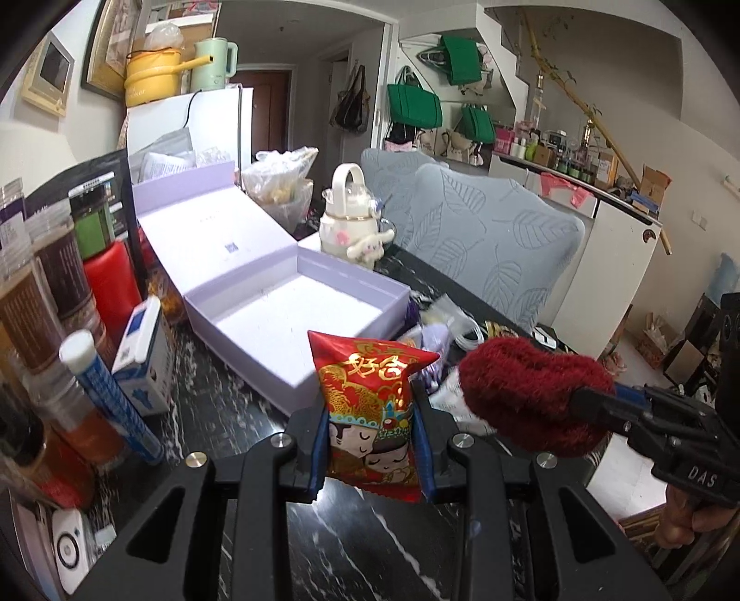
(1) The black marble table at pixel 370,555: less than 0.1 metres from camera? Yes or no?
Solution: no
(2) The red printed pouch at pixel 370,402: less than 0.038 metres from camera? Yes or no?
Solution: no
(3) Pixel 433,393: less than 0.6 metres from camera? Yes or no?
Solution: yes
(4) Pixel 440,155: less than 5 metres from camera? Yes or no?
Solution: yes
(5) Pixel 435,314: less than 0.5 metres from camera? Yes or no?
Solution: yes
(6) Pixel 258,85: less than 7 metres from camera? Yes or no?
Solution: yes
